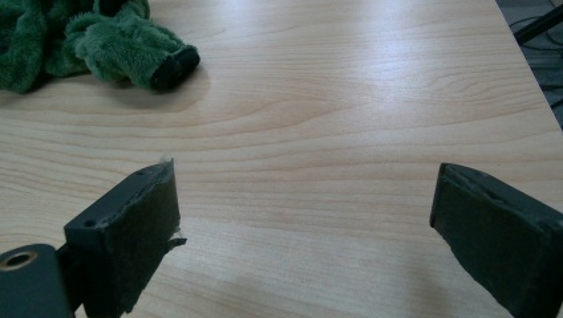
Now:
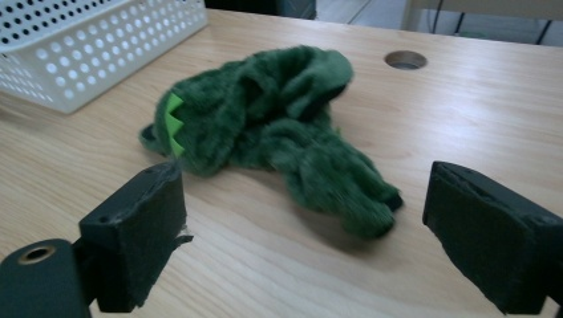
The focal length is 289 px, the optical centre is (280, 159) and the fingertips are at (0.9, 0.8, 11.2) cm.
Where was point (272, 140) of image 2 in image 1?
[74, 34]
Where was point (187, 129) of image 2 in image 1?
out of view
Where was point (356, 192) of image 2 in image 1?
[142, 49]
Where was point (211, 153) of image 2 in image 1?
[16, 60]
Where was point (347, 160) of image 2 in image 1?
[137, 29]
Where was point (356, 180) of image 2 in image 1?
[142, 40]
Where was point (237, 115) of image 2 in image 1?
[35, 19]
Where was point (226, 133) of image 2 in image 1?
[27, 38]
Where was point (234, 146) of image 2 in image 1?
[43, 52]
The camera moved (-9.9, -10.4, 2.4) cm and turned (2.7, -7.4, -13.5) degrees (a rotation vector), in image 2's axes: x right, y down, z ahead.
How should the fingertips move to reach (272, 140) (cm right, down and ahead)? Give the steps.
In image 1: (74, 34)
Lens distortion: small
Corrected for the turn = (74, 34) rotated by (-2.7, 7.4, 13.5) degrees = (158, 22)
Disparity in y = 22 − 140 = -118 px
Pixels from centre = 22 − 159 = -137 px
Depth = (focal length × move down − pixels from centre × move ahead) / disparity = (289 × (-10.4) − (-137) × 2.4) / (-118) = (-3005.6 − (-328.8)) / (-118) = -2676.8 / (-118) = 22.7 cm
Right of the camera = (x − centre x) × depth / focal length = (272 − 280) × 22.7 / 289 = -0.6 cm
Down from the camera = (y − centre y) × depth / focal length = (140 − 159) × 22.7 / 289 = -1.5 cm
Offset = (right, down, depth) − fingertips = (-0.6, -1.5, 22.7) − (0.9, 0.8, 11.2) = (-1.5, -2.3, 11.5) cm
Between the fingers? no
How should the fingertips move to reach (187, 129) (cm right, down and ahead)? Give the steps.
In image 1: out of view, so can't triangulate
Estimated depth ≈ 22.9 cm
Right of the camera = (x − centre x) × depth / focal length = (187 − 280) × 22.9 / 289 = -7.4 cm
Down from the camera = (y − centre y) × depth / focal length = (129 − 159) × 22.9 / 289 = -2.4 cm
Offset = (right, down, depth) − fingertips = (-7.4, -2.4, 22.9) − (0.9, 0.8, 11.2) = (-8.3, -3.2, 11.7) cm
Between the fingers? no
